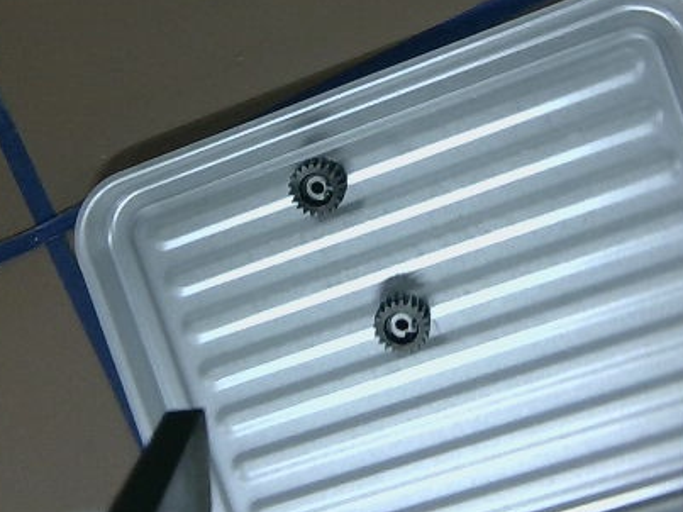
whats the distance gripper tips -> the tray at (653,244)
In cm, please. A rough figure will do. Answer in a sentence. The fingertips are 17 cm from the tray at (653,244).
